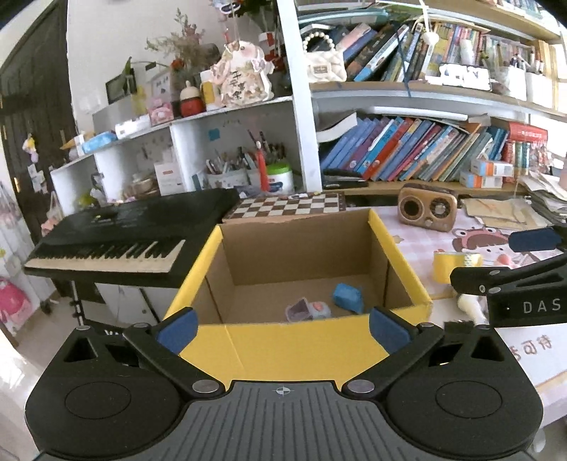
Estimate, in the real 3D scene, the distance from the black keyboard @ (130, 233) to the wooden radio @ (427, 207). Use a full sentence. From the black keyboard @ (130, 233) to the wooden radio @ (427, 207) it is 74.9 cm.
Find the distance between the small grey-purple toy truck @ (307, 310) and the camera. Use a full sentence. The distance between the lens and the small grey-purple toy truck @ (307, 310) is 31.0 cm.
How big is the depth gap between the wooden radio @ (427, 207) and the yellow tape roll @ (444, 267)? Use a full sentence. Depth-wise, the wooden radio @ (427, 207) exceeds the yellow tape roll @ (444, 267) by 17.8 cm.
how far between the chessboard @ (289, 207) and pixel (103, 130)
Use a full sentence. The actual distance between the chessboard @ (289, 207) and pixel (103, 130) is close to 97.3 cm.
Which is nearer to us in this shot, the yellow-sided cardboard box @ (294, 349) or the black keyboard @ (130, 233)? Use a full sentence. Of the yellow-sided cardboard box @ (294, 349) and the black keyboard @ (130, 233), the shallower in depth is the yellow-sided cardboard box.
What's the distance to the chessboard @ (289, 207) from the camera position? Use a full sentence. From where the picture was taken, the chessboard @ (289, 207) is about 60.4 cm away.
Along the viewing direction, how far away is pixel (103, 130)? Use a full sentence. Measured from the camera, pixel (103, 130) is 90.2 cm away.
How far away does pixel (363, 316) sit from the point where this was shot? Use a full sentence. Measured from the camera, pixel (363, 316) is 19.3 cm away.
